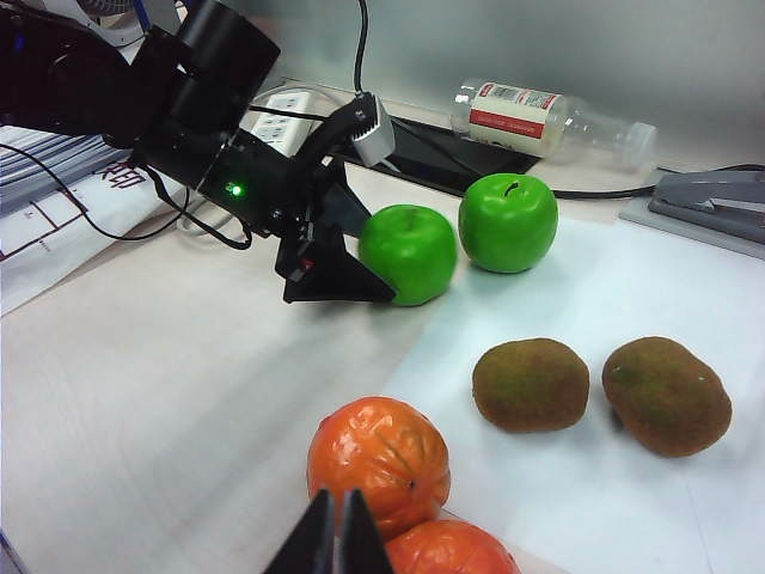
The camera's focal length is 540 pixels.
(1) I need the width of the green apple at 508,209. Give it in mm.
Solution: Looks like 75 millimetres.
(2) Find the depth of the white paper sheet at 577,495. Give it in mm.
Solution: It's roughly 313 millimetres from the lens.
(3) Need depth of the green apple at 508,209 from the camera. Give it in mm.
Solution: Close to 414 millimetres.
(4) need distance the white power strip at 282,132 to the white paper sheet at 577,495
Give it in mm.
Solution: Roughly 489 millimetres in a straight line.
